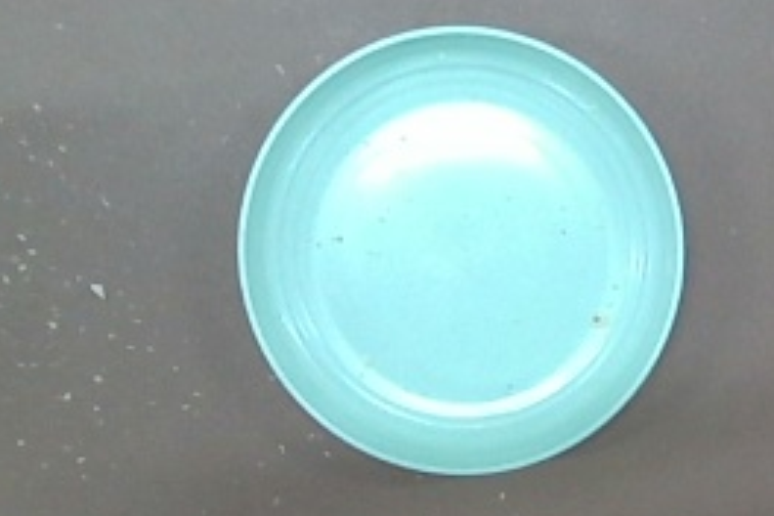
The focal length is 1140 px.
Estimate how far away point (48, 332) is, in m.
0.524
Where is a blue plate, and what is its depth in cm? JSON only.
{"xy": [461, 250], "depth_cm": 52.4}
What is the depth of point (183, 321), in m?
0.527
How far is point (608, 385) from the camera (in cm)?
53.0
